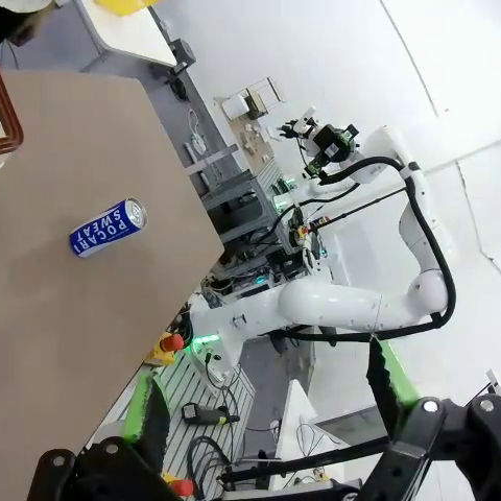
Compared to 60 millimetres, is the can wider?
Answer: No.
